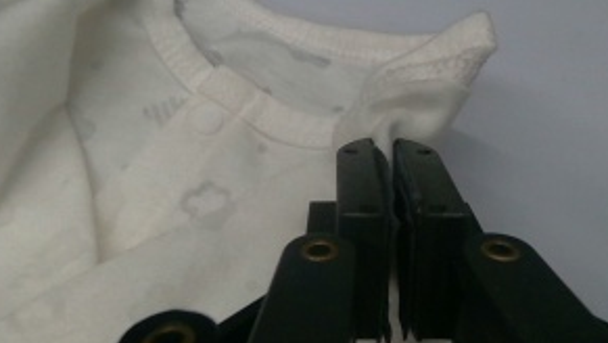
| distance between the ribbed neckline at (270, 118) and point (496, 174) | 65mm |
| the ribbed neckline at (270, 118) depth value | 122mm |
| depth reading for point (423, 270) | 76mm |
